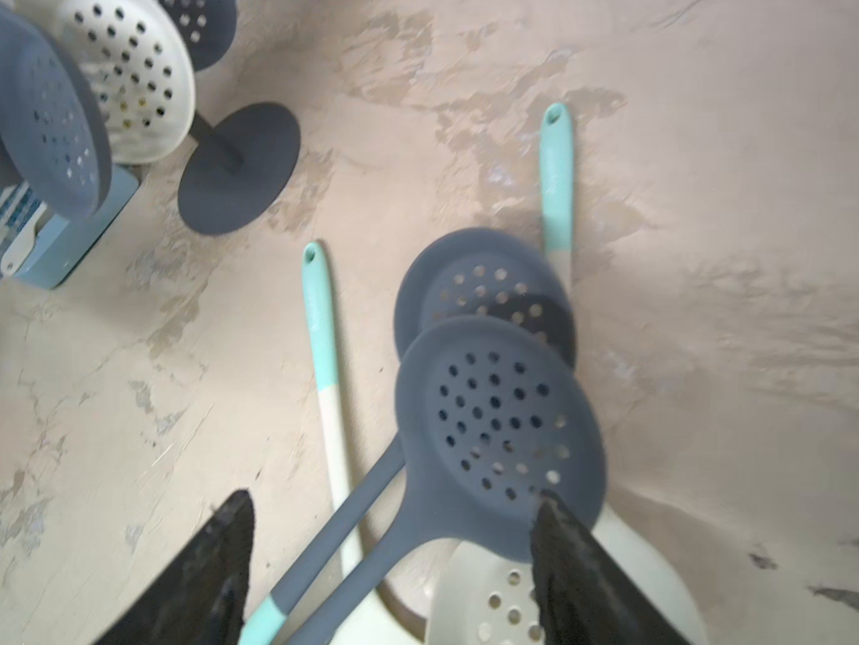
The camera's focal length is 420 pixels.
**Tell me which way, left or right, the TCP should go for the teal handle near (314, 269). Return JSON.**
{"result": "left"}

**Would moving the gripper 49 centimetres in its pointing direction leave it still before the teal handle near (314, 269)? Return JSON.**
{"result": false}

